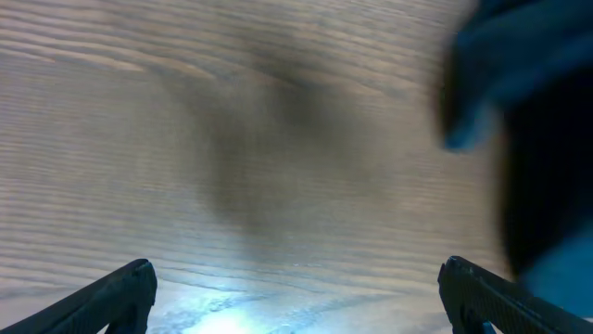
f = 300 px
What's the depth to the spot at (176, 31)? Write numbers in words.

twenty-eight centimetres

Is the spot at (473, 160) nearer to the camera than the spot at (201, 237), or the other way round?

the spot at (201, 237)

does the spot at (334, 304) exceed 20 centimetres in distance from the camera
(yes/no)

yes

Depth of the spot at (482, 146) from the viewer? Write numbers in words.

thirty centimetres

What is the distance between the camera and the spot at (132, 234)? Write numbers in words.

twenty-four centimetres

